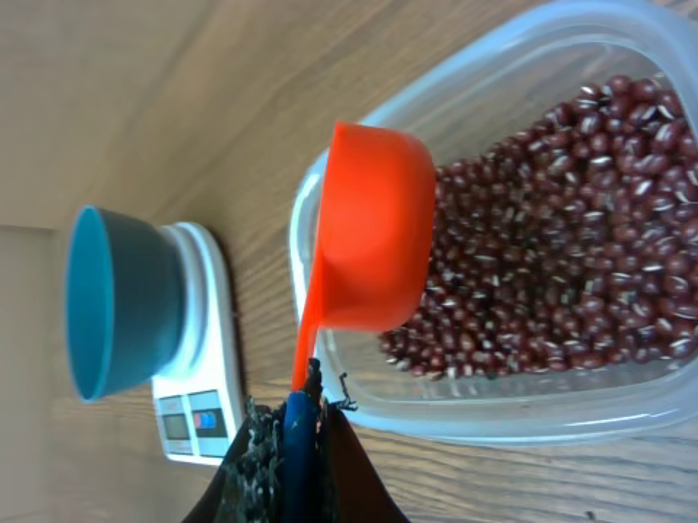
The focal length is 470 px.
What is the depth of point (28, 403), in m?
1.018
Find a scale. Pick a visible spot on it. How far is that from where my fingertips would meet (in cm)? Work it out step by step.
Where the fingertips would meet: pixel (310, 432), depth ≈ 9.5 cm
Scale: pixel (197, 382), depth ≈ 40.7 cm
Ahead = object depth - fingertip depth = 40.7 - 9.5 = 31.2 cm
Right of the fingertips ≈ -9.9 cm
Down from the fingertips ≈ 7.2 cm
Total distance = √(ahead² + right² + down²) = √(31.2² + (-9.9)² + 7.2²) = 33.5 cm
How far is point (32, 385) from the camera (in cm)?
102.9
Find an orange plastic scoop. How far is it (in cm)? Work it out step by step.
Pixel: (378, 183)
Edges: (314, 255), (424, 273)
Span in the image = √((424 - 314)² + (273 - 255)²) = 111 px
True span ≈ 3.0 cm
Depth = focal length × true span / span in the image = 470 × 3.0 / 111 = 12.7 cm
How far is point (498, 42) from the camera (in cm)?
13.9
